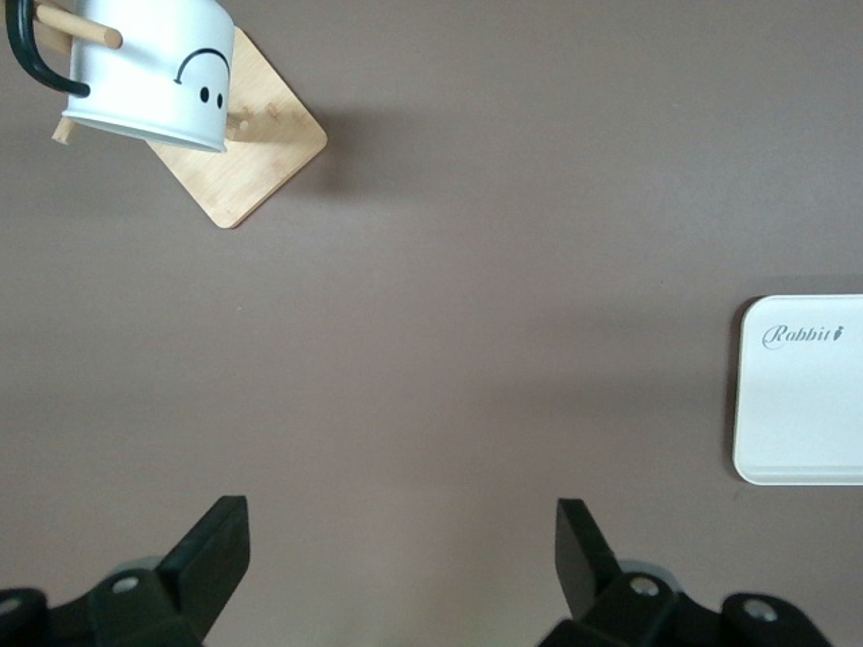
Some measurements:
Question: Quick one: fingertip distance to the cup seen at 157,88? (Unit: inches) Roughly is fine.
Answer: Distance is 11 inches.

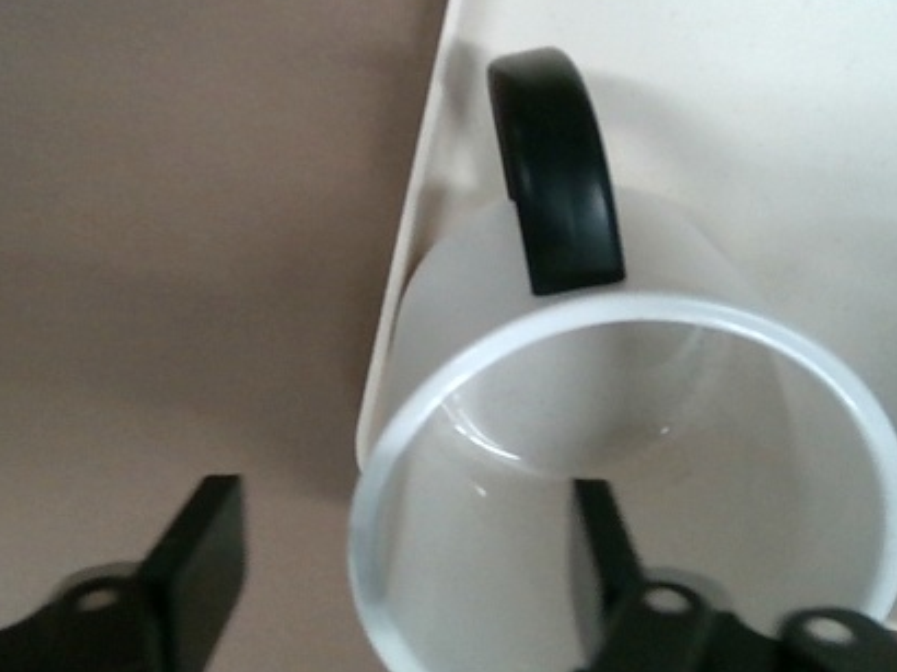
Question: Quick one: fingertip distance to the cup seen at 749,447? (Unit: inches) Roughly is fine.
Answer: Distance is 3 inches.

